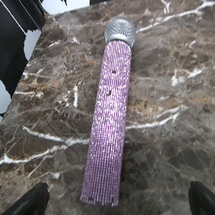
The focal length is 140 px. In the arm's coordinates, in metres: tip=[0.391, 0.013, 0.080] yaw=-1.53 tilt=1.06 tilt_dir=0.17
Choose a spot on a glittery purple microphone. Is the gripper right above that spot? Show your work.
Glittery purple microphone: pixel (109, 120)
Where the gripper would land: (130, 194)
Offset right in the image ≈ -0.012 m
Offset up in the image ≈ 0.062 m
Image right, in the arm's axes = (cos(yaw), sin(yaw)) = (cos(-1.53), sin(-1.53)) = (0.041, -0.999)
Image up, in the arm's axes = (-sin(yaw), cos(yaw)) = (0.999, 0.041)
Move = offset right × image right + offset up × image up = -0.012 × (0.041, -0.999) + 0.062 × (0.999, 0.041) = (0.061, 0.015) m
Target = tip + move = (0.391, 0.013) + (0.061, 0.015) = (0.452, 0.028) m
Distance to move = √(0.061² + 0.015²) = 0.063 m
Lined up (within 0.02 m)? 0.063 ≥ 0.02, so no
